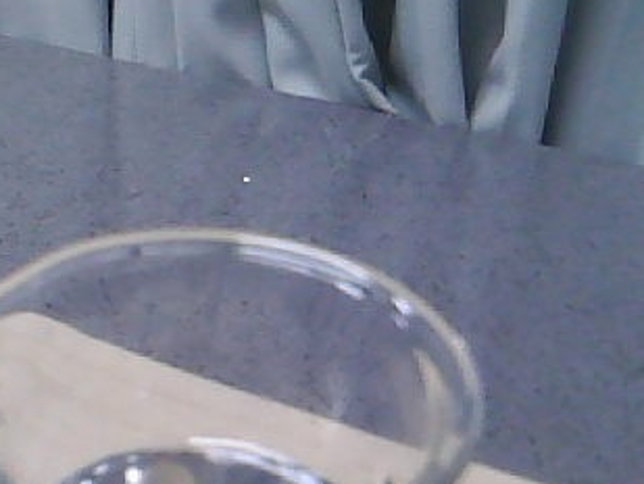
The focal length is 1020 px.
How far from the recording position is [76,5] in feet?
2.242

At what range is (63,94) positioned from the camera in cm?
61.6

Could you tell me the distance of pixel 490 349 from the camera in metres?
0.403

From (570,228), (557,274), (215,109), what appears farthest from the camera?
(215,109)

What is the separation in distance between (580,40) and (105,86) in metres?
0.280

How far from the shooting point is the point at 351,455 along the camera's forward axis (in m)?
0.139

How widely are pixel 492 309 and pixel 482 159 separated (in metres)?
0.161

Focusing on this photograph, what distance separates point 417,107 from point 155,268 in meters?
0.421

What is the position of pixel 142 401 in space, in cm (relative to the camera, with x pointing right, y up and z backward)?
(-2.4, -2.2, -13.7)

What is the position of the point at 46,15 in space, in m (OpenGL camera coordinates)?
(-0.189, 0.155, -0.694)

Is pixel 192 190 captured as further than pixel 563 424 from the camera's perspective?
Yes

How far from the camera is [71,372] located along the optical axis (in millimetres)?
134

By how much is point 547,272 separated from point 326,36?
0.230 m

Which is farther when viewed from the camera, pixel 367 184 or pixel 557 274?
pixel 367 184

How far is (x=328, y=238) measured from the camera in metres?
0.474

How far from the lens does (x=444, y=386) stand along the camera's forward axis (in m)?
0.147

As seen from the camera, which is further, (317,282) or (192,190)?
(192,190)

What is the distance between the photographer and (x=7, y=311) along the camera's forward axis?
0.682 feet

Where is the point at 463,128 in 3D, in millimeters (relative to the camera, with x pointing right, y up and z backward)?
(82, 66, -618)

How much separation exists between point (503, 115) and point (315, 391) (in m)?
0.477

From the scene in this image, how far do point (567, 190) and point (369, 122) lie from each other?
0.126 meters

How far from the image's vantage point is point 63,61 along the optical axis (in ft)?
2.193

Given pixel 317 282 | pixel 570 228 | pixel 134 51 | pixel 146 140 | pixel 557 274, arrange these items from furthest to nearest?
pixel 134 51, pixel 146 140, pixel 570 228, pixel 557 274, pixel 317 282
